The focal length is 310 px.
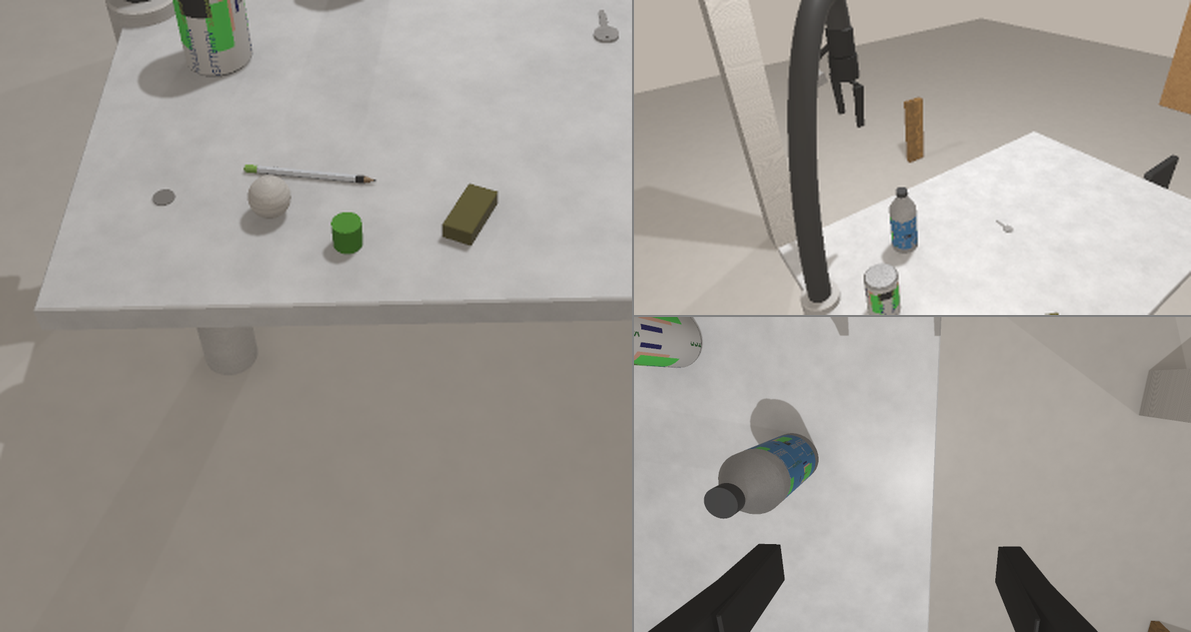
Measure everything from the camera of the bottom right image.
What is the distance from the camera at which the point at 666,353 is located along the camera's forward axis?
0.353 m

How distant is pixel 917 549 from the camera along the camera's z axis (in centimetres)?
49.0

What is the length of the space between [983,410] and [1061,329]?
0.353m

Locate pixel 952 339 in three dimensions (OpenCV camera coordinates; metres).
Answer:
(0.131, -0.445, 1.017)

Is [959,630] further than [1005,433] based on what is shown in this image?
Yes

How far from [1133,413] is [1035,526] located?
20.76 inches

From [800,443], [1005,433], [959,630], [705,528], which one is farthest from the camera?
[959,630]

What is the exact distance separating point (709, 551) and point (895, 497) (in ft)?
1.024

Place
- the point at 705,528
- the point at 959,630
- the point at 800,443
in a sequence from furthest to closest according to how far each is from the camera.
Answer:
the point at 959,630
the point at 705,528
the point at 800,443

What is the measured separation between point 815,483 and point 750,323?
226 mm

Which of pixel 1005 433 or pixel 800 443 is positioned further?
pixel 1005 433

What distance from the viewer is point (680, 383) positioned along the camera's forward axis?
41.9cm

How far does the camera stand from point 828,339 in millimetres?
403

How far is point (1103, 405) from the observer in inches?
42.38

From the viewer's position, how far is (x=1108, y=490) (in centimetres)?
116.6

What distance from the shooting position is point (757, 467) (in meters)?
0.310

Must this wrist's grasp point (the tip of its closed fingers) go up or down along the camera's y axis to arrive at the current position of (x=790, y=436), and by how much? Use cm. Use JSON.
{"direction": "up", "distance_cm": 8.9}

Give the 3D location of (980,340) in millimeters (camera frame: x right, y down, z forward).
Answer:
(224, -441, 1018)

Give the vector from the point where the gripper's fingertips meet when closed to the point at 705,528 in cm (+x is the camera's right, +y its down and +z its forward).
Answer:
(-31.2, 4.7, 35.3)

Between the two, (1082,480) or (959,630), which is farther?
(959,630)

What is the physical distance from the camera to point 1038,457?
1131 millimetres

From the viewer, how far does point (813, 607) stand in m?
0.523

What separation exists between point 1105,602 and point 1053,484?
599 mm

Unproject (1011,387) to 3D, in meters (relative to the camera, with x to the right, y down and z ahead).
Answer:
(0.341, -0.301, 1.060)

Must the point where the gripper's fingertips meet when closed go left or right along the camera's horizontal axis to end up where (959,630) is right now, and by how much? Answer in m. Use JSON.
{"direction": "right", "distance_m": 0.218}

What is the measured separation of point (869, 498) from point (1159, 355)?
1.138 metres

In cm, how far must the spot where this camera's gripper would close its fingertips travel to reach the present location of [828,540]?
38.4
